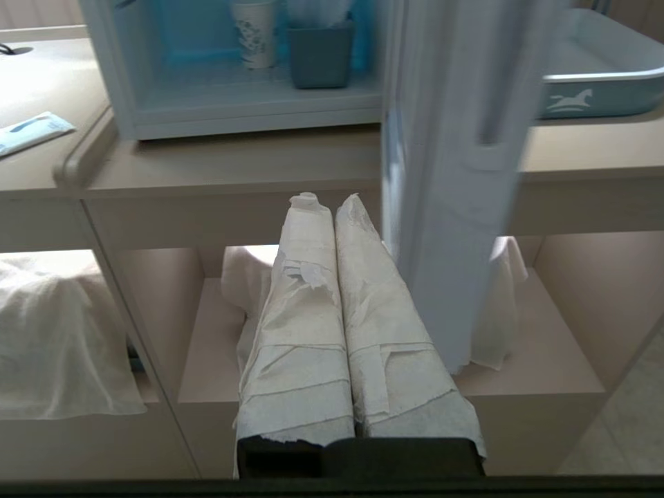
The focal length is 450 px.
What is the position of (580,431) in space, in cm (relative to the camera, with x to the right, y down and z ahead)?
(53.1, 39.4, 100.6)

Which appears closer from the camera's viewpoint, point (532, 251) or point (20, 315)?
point (20, 315)

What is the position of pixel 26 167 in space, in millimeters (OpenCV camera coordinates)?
(-400, -107, 552)

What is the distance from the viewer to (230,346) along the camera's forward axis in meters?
0.951

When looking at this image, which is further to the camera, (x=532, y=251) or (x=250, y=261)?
(x=532, y=251)

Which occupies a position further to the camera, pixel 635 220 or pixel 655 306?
pixel 655 306

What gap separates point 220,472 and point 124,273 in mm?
657

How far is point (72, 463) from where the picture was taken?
3.227ft

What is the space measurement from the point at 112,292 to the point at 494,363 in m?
0.717

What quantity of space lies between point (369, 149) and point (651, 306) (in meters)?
0.551

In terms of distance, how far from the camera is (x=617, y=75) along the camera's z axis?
0.616 m

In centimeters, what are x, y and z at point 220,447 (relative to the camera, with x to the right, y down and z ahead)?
(-25.1, 44.8, 98.8)

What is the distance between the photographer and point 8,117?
0.674 metres

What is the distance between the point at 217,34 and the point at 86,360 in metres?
0.637

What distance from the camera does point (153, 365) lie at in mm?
774

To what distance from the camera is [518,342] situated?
0.970m

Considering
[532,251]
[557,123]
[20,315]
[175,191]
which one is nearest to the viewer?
[175,191]

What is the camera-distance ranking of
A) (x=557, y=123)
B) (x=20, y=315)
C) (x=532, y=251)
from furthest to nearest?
1. (x=532, y=251)
2. (x=20, y=315)
3. (x=557, y=123)

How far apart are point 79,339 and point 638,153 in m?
0.931

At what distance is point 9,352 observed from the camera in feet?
2.726

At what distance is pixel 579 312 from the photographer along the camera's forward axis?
3.167ft

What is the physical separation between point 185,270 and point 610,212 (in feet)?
2.453

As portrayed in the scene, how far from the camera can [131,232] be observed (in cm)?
57.1
